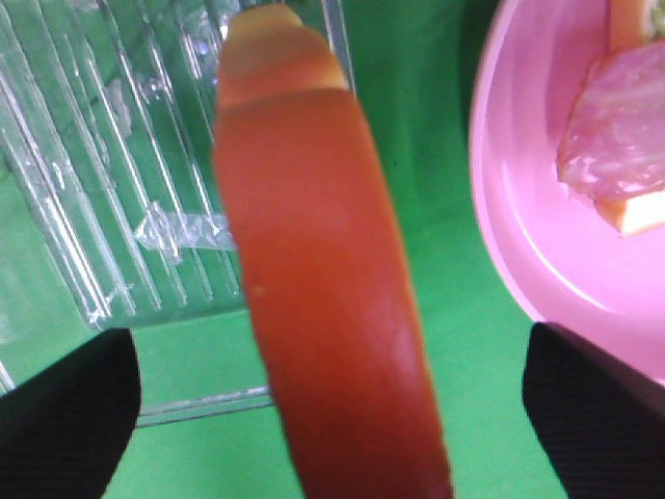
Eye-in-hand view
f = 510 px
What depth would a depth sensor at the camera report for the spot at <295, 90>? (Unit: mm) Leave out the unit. 68
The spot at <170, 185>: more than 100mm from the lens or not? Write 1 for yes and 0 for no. 1
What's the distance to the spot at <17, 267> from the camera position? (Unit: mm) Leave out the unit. 207
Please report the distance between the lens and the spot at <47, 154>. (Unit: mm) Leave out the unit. 187
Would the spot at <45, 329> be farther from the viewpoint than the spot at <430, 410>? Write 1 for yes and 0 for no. 1
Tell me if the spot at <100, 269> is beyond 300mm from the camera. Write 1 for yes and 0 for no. 0
